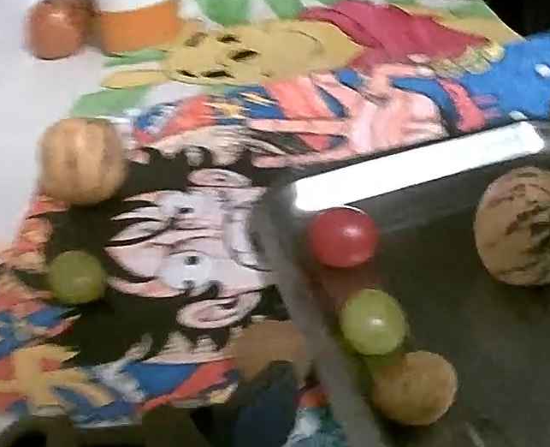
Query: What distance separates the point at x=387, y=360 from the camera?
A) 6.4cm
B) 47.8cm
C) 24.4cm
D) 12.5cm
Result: C)
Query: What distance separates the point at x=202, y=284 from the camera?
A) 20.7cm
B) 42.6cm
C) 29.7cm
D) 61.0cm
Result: C)
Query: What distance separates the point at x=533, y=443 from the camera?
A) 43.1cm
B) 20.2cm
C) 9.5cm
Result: B)
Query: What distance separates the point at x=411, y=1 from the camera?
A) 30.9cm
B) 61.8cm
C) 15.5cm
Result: B)
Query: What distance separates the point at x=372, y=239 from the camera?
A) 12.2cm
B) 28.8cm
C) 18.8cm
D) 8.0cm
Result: B)
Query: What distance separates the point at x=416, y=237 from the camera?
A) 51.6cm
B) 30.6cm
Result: B)
